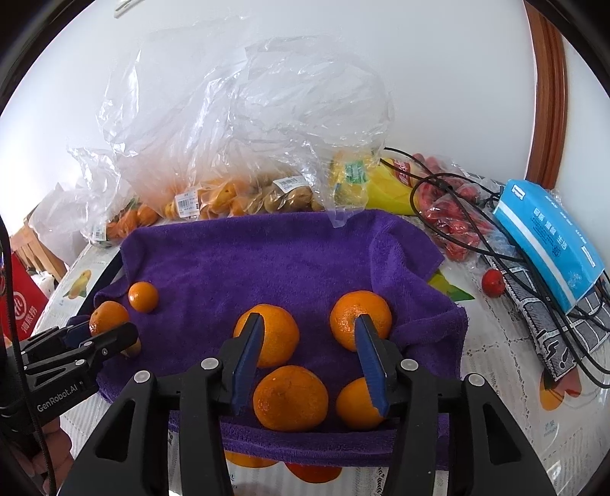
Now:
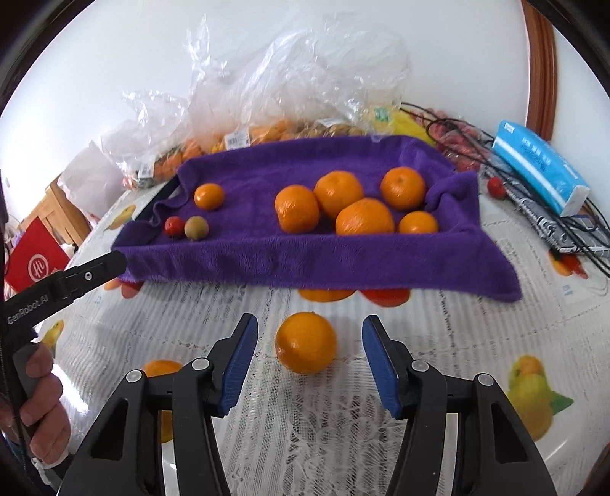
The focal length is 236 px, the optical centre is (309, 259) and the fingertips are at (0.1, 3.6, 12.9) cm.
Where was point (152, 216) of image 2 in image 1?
[93, 313]
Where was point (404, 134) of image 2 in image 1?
[380, 208]
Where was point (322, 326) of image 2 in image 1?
out of view
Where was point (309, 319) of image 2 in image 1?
out of view
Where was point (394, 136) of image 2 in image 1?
[366, 211]
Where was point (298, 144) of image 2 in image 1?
[245, 223]
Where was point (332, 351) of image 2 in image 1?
out of view
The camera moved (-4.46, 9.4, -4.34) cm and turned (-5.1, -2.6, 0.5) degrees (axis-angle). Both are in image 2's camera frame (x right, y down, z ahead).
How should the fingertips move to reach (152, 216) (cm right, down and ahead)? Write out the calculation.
Same point in image 1: (93, 313)
Lens distortion: too large to triangulate
Depth by eye: about 23.8 cm
Right of the camera: about -19.2 cm
Down from the camera: about -5.3 cm
From the fingertips = (right, down, depth) - fingertips = (-19.2, -5.3, 23.8) - (0.1, 3.6, 12.9) = (-19.3, -8.9, 10.9) cm
Between the fingers? no
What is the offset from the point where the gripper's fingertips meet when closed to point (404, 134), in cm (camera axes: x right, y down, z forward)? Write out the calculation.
Same point in image 1: (380, 208)
Lens distortion: too large to triangulate
Depth by eye: about 26.0 cm
Right of the camera: about 12.5 cm
Down from the camera: about -16.4 cm
From the fingertips = (right, down, depth) - fingertips = (12.5, -16.4, 26.0) - (0.1, 3.6, 12.9) = (12.4, -20.0, 13.1) cm
Between the fingers? no
